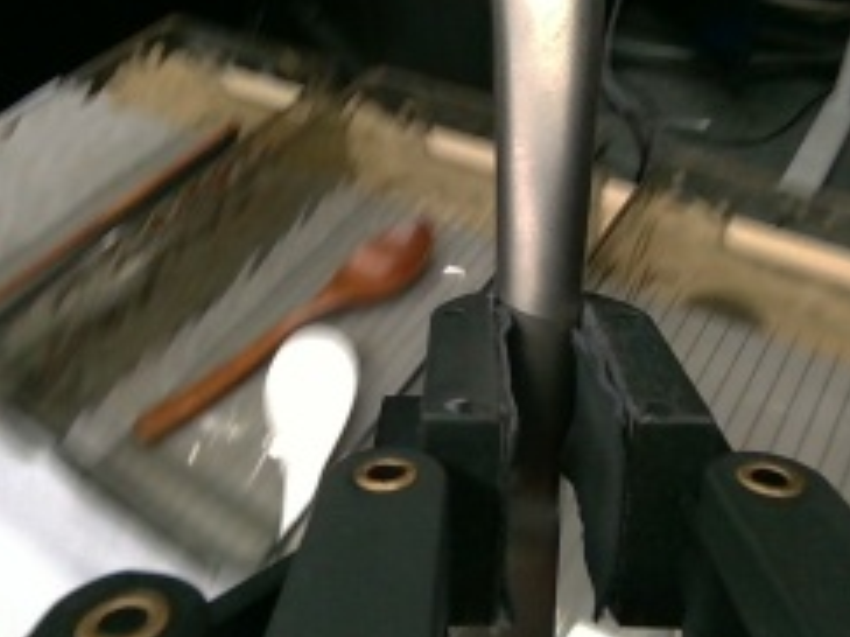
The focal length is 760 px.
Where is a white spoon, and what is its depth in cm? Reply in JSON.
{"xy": [316, 362], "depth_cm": 36.1}
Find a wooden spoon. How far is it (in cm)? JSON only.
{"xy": [383, 267], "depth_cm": 40.5}
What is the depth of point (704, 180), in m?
0.36
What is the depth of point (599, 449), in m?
0.08
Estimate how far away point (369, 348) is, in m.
0.39
